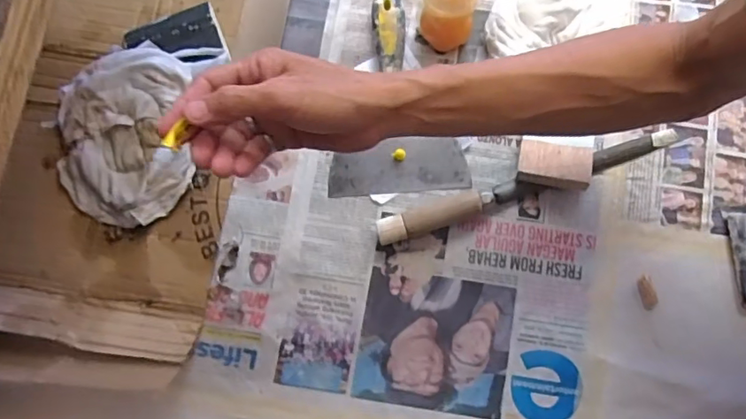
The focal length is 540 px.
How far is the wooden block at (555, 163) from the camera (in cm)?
53.7
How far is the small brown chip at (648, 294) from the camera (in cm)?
52.9
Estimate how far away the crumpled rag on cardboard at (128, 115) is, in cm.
53.4
